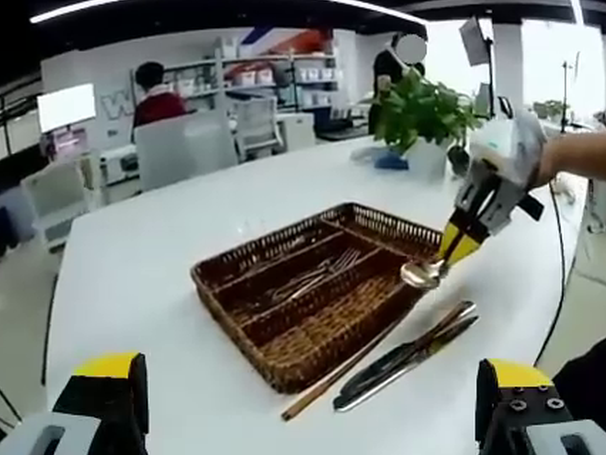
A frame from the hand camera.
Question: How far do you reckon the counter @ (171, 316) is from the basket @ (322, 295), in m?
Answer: 0.234 metres or so.

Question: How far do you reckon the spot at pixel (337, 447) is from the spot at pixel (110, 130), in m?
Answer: 5.212 metres or so.

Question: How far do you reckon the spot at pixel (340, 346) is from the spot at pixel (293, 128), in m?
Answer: 2.946 metres or so.

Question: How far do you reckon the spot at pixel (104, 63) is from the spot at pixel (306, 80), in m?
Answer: 3.594 metres or so.

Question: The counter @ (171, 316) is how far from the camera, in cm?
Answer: Somewhere near 41.9 centimetres.

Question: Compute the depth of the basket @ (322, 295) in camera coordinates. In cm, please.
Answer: Roughly 39.7 centimetres from the viewpoint.

